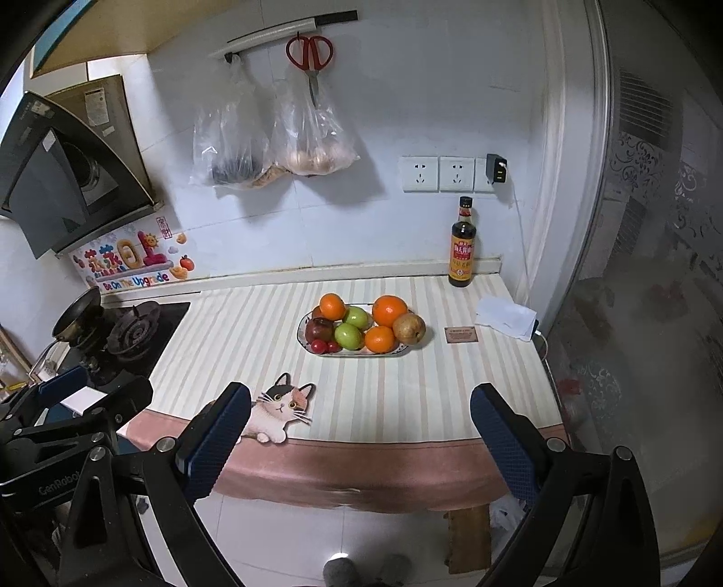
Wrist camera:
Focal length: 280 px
In terms of distance to the camera, which is greater: the dark sauce bottle at (461,244) or the brown pear at (409,328)?
dark sauce bottle
Looking at the picture, what's the actual width of the brown pear at (409,328)? (Unit: inches)
2.5
I'd like the distance from the camera to the dark red apple at (319,329). (Unit: inches)
23.1
Give me the depth of the oval patterned plate at (356,354). (Unit: inches)
23.4
